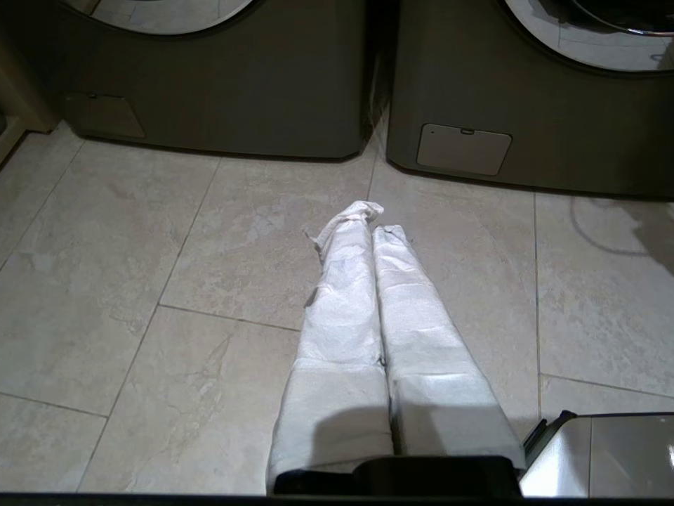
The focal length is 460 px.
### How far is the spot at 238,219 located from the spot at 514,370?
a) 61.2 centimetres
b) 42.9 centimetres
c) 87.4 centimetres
a) 61.2 centimetres

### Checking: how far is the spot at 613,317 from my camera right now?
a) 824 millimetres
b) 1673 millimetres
a) 824 millimetres

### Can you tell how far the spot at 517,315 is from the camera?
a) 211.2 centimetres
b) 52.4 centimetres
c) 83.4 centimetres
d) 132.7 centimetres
c) 83.4 centimetres

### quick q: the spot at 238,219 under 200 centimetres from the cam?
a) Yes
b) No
a) Yes

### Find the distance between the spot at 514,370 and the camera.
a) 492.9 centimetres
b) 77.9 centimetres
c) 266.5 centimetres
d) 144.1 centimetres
b) 77.9 centimetres

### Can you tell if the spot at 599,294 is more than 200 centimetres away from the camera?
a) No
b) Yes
a) No

